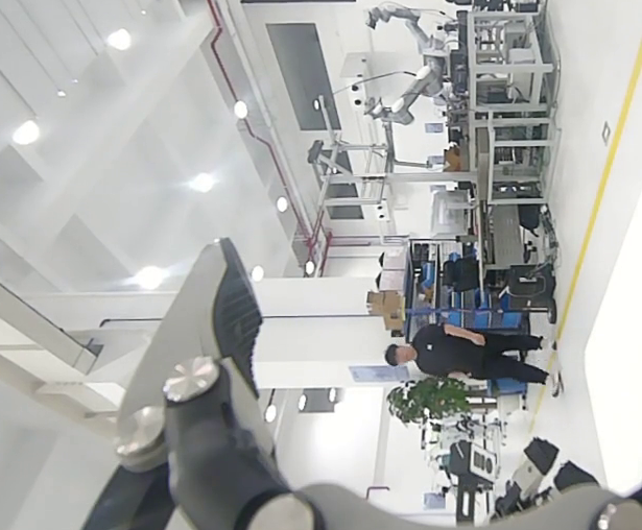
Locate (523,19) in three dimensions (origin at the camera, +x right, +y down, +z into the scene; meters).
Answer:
(1.769, -2.207, 3.622)

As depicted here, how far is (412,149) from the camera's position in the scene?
511.1cm

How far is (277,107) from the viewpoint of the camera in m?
7.120

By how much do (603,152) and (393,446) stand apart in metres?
5.813

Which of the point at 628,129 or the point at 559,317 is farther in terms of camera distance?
the point at 559,317

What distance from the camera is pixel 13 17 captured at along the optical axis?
3.518 m

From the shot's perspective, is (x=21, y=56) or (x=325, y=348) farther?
(x=325, y=348)

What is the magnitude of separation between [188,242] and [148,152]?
121.1 centimetres

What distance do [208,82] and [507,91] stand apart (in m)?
3.871

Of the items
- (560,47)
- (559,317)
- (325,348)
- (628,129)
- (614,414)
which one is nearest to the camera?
(614,414)

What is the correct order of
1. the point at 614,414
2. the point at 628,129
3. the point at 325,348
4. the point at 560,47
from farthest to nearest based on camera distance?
1. the point at 325,348
2. the point at 560,47
3. the point at 628,129
4. the point at 614,414

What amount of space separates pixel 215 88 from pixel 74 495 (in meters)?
4.698

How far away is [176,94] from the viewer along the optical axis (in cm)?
581.4

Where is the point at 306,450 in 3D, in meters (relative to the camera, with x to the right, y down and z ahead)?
(-0.080, 2.742, 7.757)

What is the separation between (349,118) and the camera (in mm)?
6407

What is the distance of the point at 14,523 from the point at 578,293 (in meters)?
5.509

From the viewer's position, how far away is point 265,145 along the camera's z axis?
23.628 feet

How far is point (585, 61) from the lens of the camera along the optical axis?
9.175 feet

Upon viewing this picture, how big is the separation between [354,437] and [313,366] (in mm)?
1972

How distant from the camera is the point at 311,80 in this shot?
6.830 metres

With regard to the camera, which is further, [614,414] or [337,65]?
[337,65]

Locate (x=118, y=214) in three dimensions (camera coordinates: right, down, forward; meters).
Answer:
(-1.934, -0.575, 5.548)

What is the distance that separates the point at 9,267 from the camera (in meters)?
4.819
